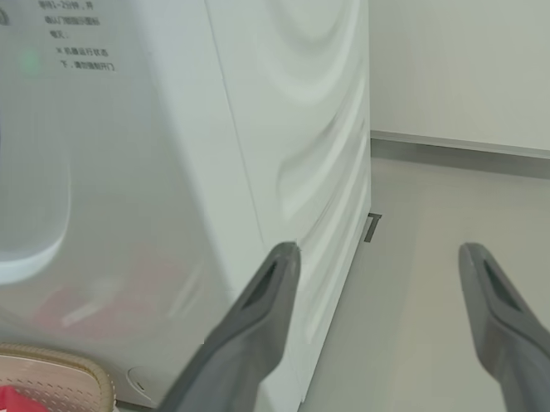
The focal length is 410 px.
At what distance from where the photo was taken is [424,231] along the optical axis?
0.735m

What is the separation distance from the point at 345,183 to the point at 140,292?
34.2cm

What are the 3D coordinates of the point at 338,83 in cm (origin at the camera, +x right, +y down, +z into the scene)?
(7.6, -14.7, 49.8)

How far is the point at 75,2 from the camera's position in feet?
0.679

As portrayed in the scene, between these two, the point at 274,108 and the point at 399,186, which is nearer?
the point at 274,108

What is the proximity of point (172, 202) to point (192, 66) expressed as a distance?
0.078m

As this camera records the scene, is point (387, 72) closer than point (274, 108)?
No

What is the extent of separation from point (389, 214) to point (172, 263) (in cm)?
57.8

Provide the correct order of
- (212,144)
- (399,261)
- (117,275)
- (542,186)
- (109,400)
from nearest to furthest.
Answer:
(212,144) < (117,275) < (109,400) < (399,261) < (542,186)

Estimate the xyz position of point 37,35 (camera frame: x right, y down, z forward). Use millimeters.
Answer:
(-111, -80, 224)

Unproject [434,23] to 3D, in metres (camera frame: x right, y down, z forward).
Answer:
(0.281, -0.328, 0.715)

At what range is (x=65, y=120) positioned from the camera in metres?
0.251

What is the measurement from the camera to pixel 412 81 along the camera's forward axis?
0.786 metres

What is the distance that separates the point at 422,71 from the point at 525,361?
79.3 cm

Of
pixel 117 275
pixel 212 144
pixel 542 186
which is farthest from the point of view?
pixel 542 186

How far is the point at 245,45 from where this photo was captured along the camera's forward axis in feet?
0.930

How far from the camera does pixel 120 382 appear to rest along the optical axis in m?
0.472

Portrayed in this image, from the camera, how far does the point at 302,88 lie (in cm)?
38.8

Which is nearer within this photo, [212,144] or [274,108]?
[212,144]

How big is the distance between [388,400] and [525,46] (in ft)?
2.092

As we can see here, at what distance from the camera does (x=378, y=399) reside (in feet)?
1.583

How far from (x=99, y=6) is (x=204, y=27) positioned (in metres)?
0.055

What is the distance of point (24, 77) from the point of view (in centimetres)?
27.2
